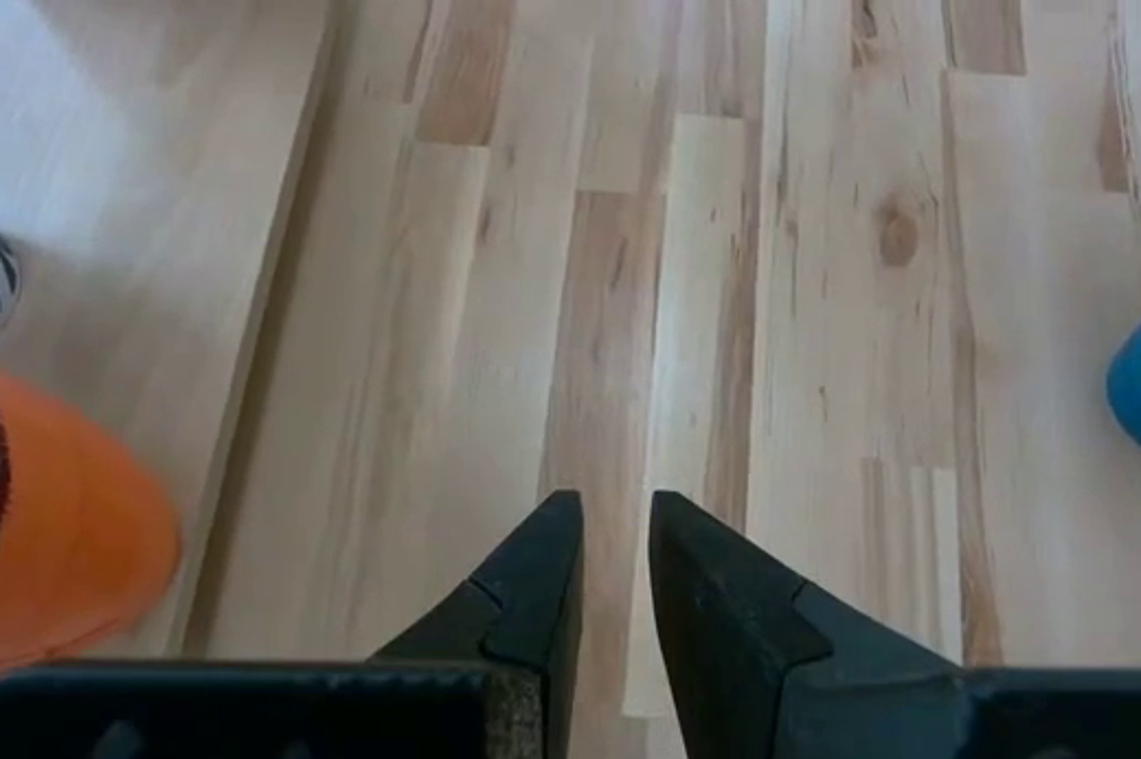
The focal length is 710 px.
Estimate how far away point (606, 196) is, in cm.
33.9
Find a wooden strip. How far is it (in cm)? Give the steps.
Pixel: (464, 91)
Edge pixels: (436, 64), (500, 76)
Apparent size = √((500 − 436)² + (76 − 64)²) = 65 px
Physical size ≈ 3.4 cm
Depth = focal length × physical size / apparent size = 710 × 3.4 / 65 = 37.1 cm
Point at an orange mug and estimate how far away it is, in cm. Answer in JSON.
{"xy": [16, 536], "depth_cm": 15.8}
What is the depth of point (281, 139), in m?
0.297
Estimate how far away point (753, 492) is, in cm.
29.8
